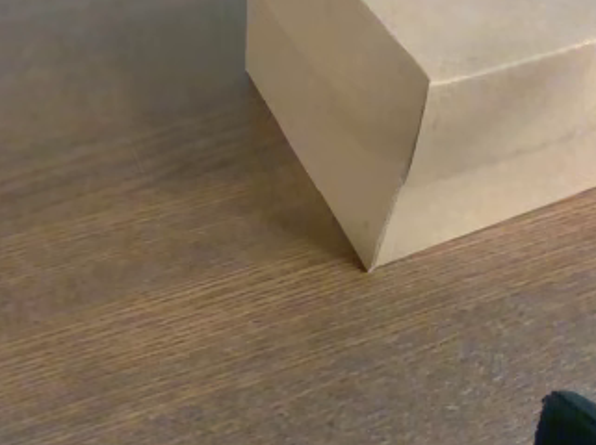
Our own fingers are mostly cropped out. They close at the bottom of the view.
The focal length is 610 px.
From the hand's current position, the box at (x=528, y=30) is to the right.
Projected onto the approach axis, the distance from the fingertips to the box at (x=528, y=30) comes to 0.109 m.
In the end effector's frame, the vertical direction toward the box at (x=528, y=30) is up.
